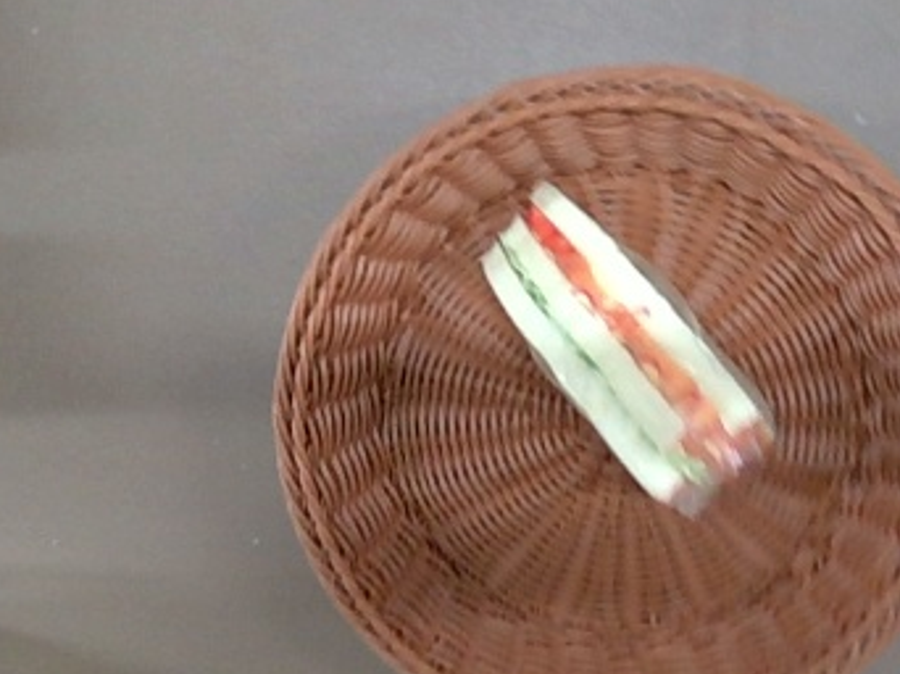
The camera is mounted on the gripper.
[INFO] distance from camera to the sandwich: 37.3 centimetres
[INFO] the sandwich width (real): 5.3 centimetres
